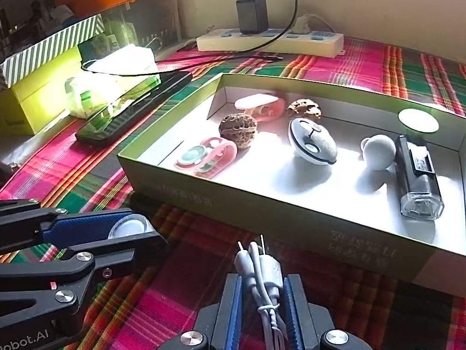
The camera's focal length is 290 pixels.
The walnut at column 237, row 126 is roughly 28 millimetres across.
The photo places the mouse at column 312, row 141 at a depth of 197 millimetres.
